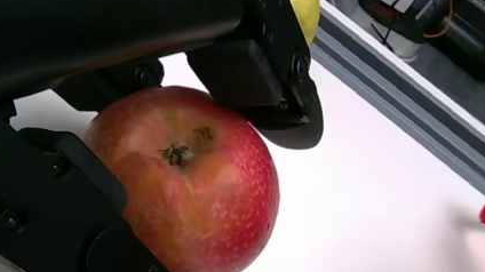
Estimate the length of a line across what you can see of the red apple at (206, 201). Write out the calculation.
True size ≈ 6.2 cm
Edges: (149, 91), (241, 269)
Size in pixels = √((241 − 149)² + (269 − 91)²) = 200 px
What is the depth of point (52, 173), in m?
0.087
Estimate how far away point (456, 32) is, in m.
3.108
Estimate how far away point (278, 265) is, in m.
0.209
